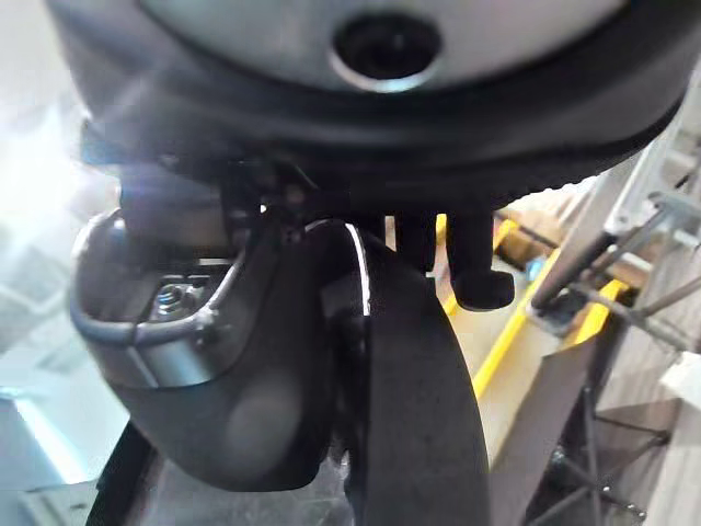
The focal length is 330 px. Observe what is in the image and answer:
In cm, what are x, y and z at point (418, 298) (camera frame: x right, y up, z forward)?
(1.4, -0.7, 7.6)

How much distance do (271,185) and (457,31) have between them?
0.127ft

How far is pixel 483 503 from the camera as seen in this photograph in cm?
5.6

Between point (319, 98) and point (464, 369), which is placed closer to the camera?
point (319, 98)

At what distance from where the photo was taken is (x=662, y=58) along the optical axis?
44 mm

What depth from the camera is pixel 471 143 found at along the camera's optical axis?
53 mm

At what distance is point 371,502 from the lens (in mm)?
52

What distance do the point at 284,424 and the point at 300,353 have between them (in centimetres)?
1.2

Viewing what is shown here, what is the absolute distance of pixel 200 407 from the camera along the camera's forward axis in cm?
5.2

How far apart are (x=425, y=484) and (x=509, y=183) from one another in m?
0.056

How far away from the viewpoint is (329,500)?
67mm

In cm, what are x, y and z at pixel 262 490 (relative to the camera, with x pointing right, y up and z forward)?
(-1.8, -4.2, 6.2)

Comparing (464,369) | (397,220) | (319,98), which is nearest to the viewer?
(319,98)

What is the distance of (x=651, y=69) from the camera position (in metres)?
0.046

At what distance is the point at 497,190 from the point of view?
6.6 cm

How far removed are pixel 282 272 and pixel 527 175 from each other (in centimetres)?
4.9

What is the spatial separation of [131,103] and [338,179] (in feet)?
0.111

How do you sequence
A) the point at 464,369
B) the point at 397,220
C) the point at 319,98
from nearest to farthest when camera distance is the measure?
the point at 319,98, the point at 464,369, the point at 397,220

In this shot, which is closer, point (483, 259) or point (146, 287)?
point (146, 287)

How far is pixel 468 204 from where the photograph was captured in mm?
72

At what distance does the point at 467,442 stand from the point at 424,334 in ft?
0.070

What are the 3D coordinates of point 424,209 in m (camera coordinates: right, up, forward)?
(0.015, 0.013, 0.074)
